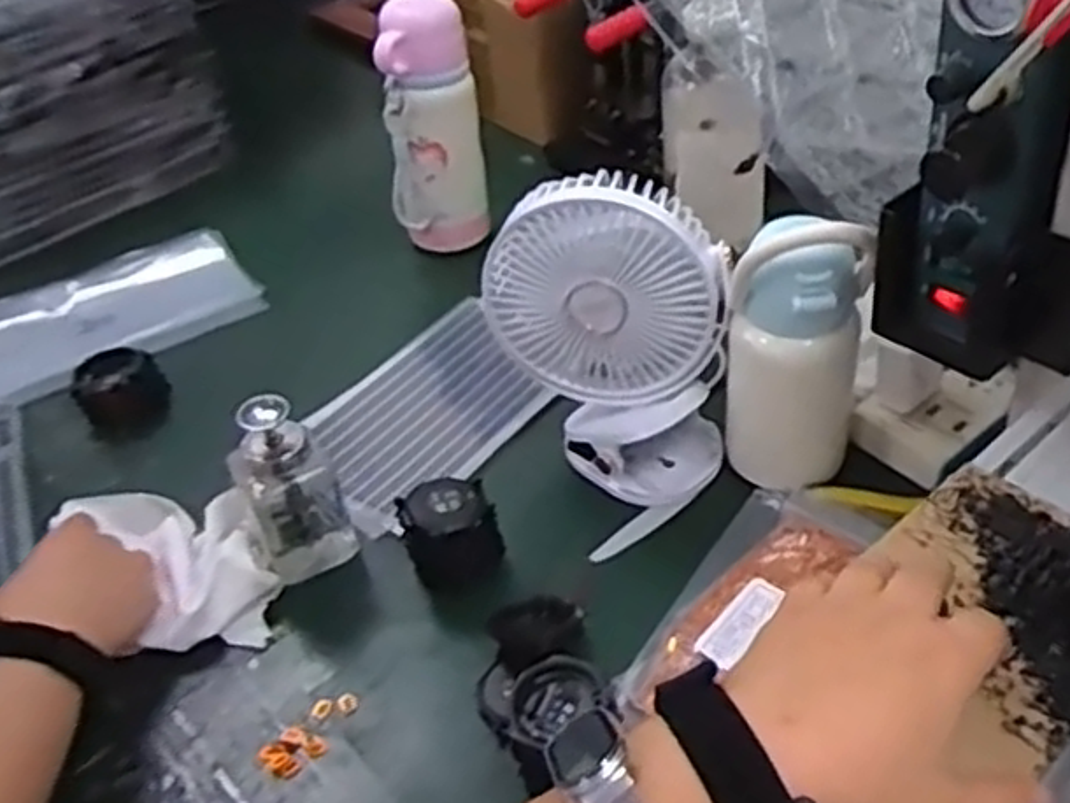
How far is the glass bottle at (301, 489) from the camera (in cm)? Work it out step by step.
Edge pixels: (254, 395), (319, 575)
True size ≈ 11.6 cm
Size in the image = sqrt((319 - 254)^2 + (575 - 395)^2) = 191 px
Focal length ≈ 1080 px
Distance = focal length * true size / size in the image = 1080 * 11.6 / 191 = 65.6 cm
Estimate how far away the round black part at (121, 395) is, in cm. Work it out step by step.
Edge pixels: (69, 393), (171, 393)
True size ≈ 7.5 cm
Size in the image = 171 - 69 = 102 px
Distance = focal length * true size / size in the image = 1080 * 7.5 / 102 = 79.4 cm
